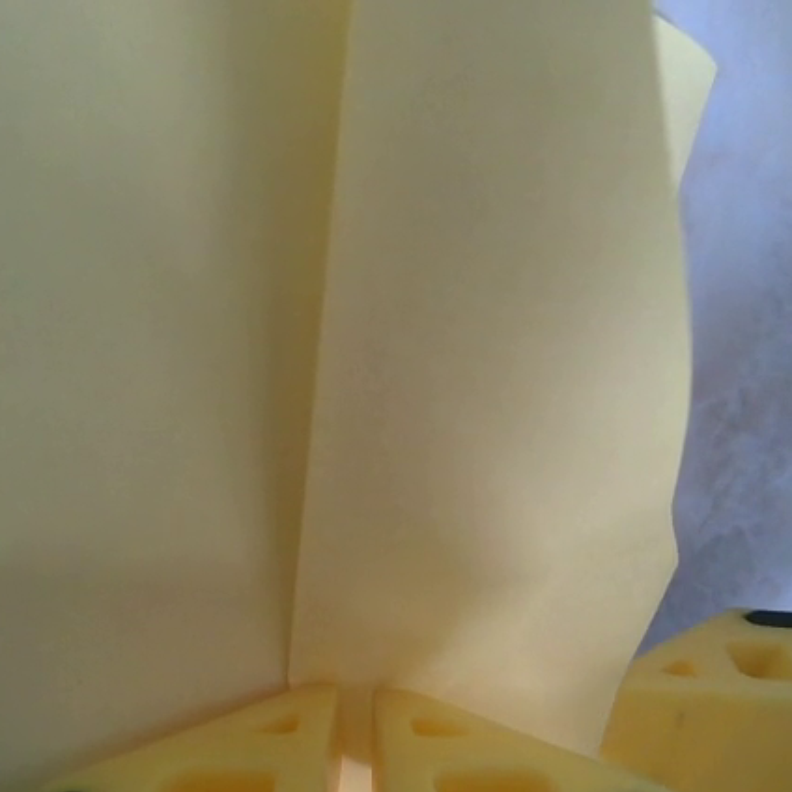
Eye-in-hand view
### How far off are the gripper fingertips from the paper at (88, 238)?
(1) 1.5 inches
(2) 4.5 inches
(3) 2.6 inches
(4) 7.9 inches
(3) 2.6 inches

